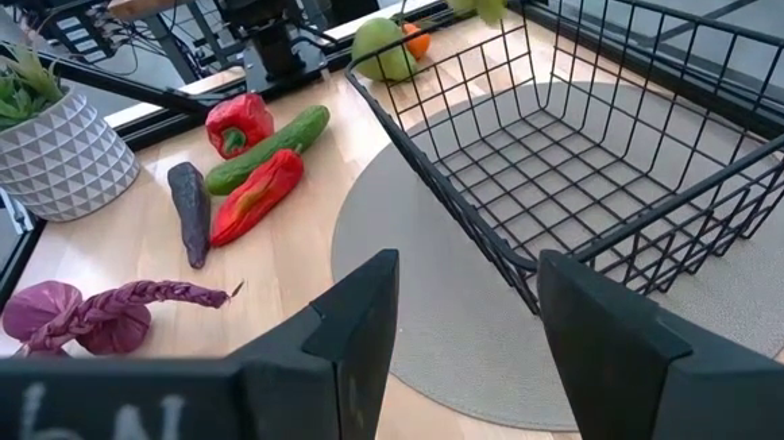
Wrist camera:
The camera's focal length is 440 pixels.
Seen from the wrist camera, should the robot steer its gripper right or left to retreat from the long red pepper located at [274, 178]?
A: right B: left
A
In the picture, is moving to the long red pepper located at [274, 178] from the centre a move away from or towards the right edge?
A: away from B: towards
A
